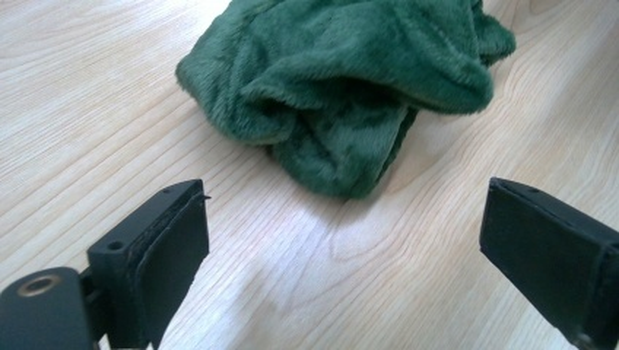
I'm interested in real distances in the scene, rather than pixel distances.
Can you measure the point at (386, 118) to the point at (476, 242)?
Answer: 7.2 cm.
Of the point at (476, 242) and the point at (508, 26), which lies nearer to the camera?
Answer: The point at (476, 242).
Looking at this photo, is the point at (209, 67) farther from the camera than the point at (279, 168)?
Answer: No.
If I'm looking through this camera, how far away is the point at (126, 241)?
Answer: 6.1 cm.
What's the depth to the point at (386, 118)?
Answer: 14.2 cm.
What's the distance from my viewpoint to the point at (381, 194)?
Answer: 15.8 cm.
